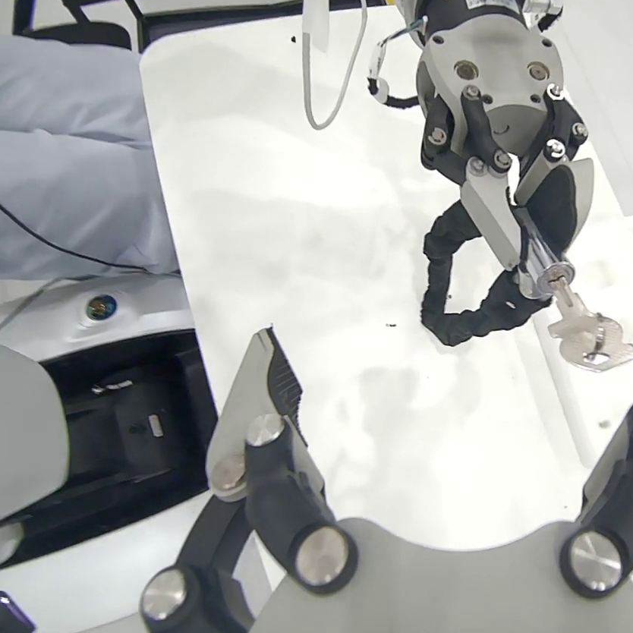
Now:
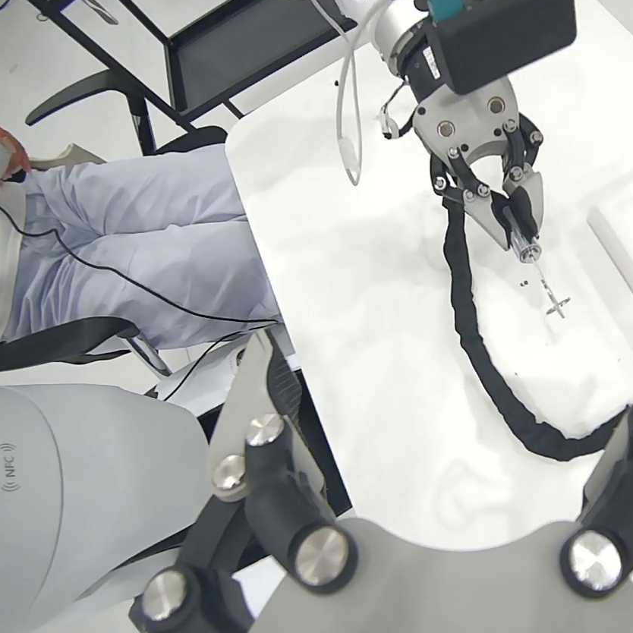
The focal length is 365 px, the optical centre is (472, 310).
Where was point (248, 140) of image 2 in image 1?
[175, 61]
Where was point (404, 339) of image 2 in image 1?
[325, 327]
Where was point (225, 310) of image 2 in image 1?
[89, 247]
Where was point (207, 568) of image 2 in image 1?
on the gripper
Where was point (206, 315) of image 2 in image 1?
[63, 248]
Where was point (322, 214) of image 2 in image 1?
[253, 176]
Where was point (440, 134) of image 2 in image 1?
moved
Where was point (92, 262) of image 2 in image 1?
out of view
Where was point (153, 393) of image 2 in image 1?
out of view
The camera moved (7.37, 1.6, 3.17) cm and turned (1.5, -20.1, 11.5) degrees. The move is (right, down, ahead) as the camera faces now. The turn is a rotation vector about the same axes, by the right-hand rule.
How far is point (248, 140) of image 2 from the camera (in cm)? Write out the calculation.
Match in image 1: (175, 61)
Lens distortion: too large to triangulate
Estimated depth ~ 55.0 cm
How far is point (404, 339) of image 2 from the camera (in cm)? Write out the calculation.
Match in image 1: (325, 327)
Lens distortion: small
Corrected for the turn = (325, 327) rotated by (-1.5, 20.1, -11.5) degrees = (466, 350)
Disparity in x = 466 - 404 = 62 px
Pixels from centre = 466 - 472 = -6 px
Depth = (focal length * move right - pixels from centre * move ahead) / disparity = (365 * 7.37 - (-6) * 3.17) / 62 = (2690.05 - (-19.02)) / 62 = 2709.07 / 62 = 43.7 cm
